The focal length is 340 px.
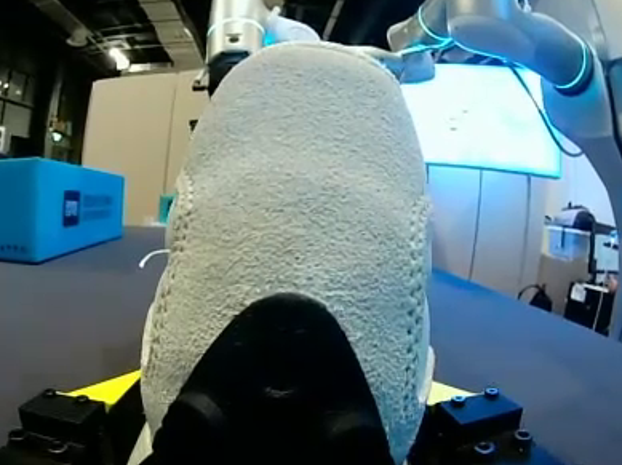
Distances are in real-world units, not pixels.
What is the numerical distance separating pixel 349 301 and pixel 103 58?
6.90 metres

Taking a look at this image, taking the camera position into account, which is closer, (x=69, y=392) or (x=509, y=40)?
(x=69, y=392)

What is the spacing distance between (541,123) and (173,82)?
8.464 ft

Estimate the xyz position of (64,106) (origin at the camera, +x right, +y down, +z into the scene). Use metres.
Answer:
(-4.289, -2.352, 4.541)

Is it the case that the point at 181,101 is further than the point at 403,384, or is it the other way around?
the point at 181,101

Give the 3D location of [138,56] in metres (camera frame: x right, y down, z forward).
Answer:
(-3.119, -3.373, 5.119)

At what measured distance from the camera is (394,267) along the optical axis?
0.07 meters

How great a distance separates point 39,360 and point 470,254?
2.70 metres

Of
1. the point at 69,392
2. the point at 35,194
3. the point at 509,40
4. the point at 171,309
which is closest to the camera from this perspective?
the point at 171,309

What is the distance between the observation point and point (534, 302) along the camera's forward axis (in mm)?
2179

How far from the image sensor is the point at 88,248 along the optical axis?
492 millimetres

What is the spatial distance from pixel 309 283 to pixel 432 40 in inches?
30.17

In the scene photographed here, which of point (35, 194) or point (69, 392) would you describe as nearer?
point (69, 392)

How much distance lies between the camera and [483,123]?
1730 mm

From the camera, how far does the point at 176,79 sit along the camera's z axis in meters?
2.32

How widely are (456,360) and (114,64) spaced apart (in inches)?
273.79

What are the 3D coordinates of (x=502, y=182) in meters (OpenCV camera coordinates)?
(1.503, -0.396, 2.317)

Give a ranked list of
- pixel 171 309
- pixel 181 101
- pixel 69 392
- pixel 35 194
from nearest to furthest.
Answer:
pixel 171 309
pixel 69 392
pixel 35 194
pixel 181 101

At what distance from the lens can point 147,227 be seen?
92.4 centimetres

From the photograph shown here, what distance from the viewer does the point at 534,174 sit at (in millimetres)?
1629

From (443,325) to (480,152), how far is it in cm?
179.4

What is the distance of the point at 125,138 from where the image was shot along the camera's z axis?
2.32m

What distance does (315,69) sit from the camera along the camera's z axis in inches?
2.82
